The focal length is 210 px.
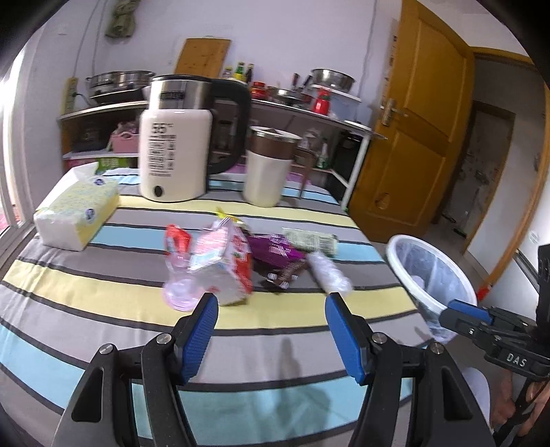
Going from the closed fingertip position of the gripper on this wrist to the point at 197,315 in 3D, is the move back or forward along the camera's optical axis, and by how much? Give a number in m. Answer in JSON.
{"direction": "back", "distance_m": 0.038}

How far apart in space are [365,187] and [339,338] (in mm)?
1310

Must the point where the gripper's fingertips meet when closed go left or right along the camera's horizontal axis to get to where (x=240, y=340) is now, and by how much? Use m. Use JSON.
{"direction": "left", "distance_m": 0.028}

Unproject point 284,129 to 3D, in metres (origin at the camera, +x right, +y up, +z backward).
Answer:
(0.077, 0.740, -1.273)

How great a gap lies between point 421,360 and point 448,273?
48.3cm

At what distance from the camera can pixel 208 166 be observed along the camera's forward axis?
358 millimetres

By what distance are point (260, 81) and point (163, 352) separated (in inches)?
56.92

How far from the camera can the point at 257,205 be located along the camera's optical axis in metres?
0.383

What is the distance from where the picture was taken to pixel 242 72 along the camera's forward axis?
98.3 centimetres

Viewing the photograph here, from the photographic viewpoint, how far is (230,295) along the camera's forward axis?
18.3 centimetres

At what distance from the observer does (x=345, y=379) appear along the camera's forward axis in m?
0.149

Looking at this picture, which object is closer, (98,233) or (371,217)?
(98,233)

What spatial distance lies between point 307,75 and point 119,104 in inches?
44.32

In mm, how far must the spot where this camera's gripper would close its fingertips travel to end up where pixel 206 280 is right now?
67

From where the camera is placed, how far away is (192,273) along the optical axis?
16.3cm

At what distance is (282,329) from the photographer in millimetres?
186

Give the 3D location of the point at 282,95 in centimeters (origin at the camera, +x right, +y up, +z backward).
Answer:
(4.9, 69.6, -84.3)

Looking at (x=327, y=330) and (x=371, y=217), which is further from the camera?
(x=371, y=217)

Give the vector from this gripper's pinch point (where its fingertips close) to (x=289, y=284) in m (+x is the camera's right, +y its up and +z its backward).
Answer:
(0.020, -0.015, -0.106)

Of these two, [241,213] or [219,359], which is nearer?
[219,359]

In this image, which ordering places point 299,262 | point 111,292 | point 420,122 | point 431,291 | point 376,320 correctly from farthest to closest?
point 420,122, point 431,291, point 299,262, point 376,320, point 111,292

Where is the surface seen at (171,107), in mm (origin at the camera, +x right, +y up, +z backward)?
(-158, 207, -253)

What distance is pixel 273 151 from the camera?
32.3 cm

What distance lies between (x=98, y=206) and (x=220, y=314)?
0.225 metres

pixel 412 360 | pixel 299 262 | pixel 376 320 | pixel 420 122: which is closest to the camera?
pixel 412 360

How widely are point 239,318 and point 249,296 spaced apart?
30 mm

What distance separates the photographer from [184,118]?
26.6cm
